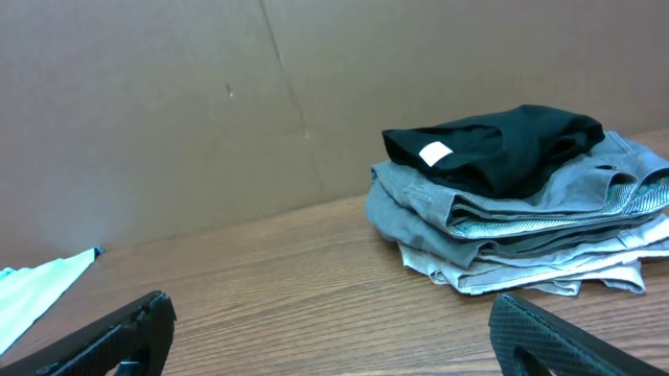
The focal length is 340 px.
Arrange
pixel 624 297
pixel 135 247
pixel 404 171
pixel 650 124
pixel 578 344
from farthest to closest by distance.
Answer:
pixel 135 247
pixel 650 124
pixel 404 171
pixel 624 297
pixel 578 344

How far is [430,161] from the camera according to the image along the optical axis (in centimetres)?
42.2

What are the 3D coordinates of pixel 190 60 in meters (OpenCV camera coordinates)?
(-0.233, -0.209, 0.558)

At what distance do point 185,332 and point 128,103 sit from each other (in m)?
0.411

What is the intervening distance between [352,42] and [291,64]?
106mm

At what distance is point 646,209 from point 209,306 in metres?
0.488

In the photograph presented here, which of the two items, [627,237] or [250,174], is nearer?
[627,237]

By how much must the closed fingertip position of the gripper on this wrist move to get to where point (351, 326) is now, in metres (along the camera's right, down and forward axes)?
(0.021, 0.111, 0.257)

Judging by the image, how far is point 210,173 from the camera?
645 millimetres

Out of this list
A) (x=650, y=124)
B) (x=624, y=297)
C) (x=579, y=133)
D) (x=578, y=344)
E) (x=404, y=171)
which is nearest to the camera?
(x=578, y=344)

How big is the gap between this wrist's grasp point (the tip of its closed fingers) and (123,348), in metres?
0.050

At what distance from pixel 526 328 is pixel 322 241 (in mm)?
454

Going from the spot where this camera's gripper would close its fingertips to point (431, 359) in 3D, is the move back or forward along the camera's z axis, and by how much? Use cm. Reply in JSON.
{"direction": "forward", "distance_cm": 19.6}

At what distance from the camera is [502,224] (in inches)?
12.26

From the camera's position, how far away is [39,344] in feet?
1.592

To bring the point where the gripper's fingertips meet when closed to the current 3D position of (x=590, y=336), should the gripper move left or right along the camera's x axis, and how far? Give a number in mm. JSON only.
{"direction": "right", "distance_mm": 51}

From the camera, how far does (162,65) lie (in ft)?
1.845

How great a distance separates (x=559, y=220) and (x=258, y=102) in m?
0.470

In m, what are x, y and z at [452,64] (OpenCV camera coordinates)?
(0.196, -0.198, 0.548)

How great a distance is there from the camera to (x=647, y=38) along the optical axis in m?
0.519

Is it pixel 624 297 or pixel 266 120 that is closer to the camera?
pixel 624 297

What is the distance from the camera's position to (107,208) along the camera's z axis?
0.691m

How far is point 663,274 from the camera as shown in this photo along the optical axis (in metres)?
0.303

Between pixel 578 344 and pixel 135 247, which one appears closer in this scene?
pixel 578 344

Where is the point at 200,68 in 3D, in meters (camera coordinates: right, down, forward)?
(-0.219, -0.197, 0.563)

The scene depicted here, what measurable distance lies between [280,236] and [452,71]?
0.395m

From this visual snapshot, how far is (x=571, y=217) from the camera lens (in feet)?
0.982
